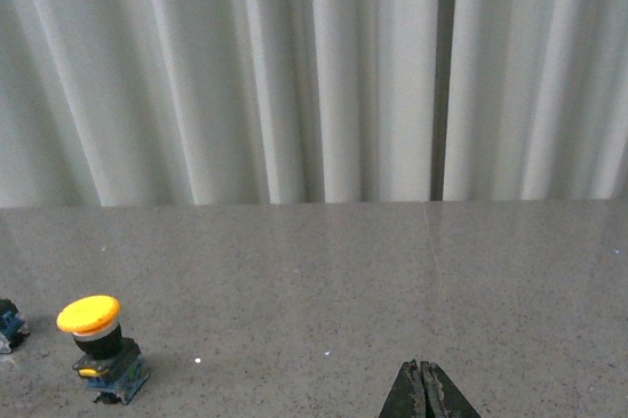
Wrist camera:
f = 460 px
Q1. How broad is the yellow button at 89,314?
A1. Close to 3.8 cm.

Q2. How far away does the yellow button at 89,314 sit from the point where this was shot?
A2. Maybe 30.8 cm.

